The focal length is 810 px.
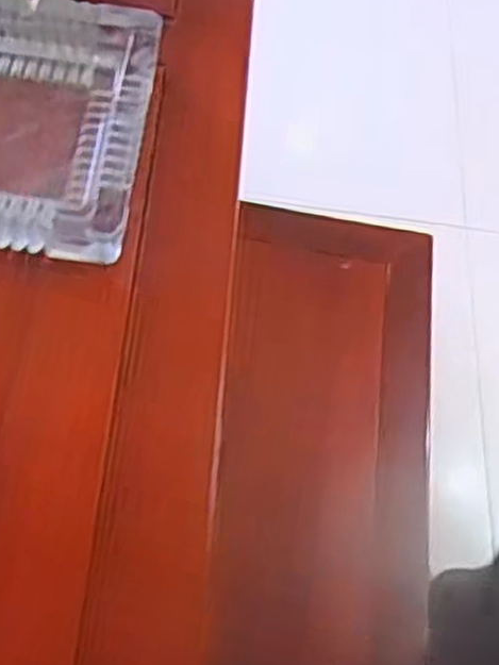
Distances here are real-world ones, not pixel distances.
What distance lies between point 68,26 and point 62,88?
0.04 metres

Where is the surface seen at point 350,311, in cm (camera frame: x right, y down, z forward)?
(10.7, -2.4, 86.8)

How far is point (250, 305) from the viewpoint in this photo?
854 millimetres

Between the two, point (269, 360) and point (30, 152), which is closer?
point (30, 152)

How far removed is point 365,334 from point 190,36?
0.38 m

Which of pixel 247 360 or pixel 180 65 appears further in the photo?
pixel 247 360

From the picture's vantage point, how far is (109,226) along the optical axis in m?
0.44

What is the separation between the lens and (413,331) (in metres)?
0.88

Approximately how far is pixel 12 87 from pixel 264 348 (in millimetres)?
414

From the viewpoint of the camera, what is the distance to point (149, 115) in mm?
510

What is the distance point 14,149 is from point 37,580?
259mm

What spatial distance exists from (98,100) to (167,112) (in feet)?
0.15

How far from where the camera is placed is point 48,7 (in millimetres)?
509

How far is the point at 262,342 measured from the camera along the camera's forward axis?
2.810 ft

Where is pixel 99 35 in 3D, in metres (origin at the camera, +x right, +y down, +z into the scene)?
(-0.099, -0.197, 0.523)

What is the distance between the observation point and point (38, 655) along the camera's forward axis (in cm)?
47.4

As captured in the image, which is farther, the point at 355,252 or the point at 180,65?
the point at 355,252

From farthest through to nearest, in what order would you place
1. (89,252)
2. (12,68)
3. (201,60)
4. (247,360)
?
(247,360) > (201,60) > (12,68) > (89,252)

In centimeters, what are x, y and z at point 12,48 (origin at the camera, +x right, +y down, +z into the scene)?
(-16.2, -19.3, 53.6)

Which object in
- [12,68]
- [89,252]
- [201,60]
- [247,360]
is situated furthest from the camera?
[247,360]

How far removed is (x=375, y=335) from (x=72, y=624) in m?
0.48

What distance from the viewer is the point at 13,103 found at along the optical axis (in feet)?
1.70

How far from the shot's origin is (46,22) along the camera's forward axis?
1.698ft
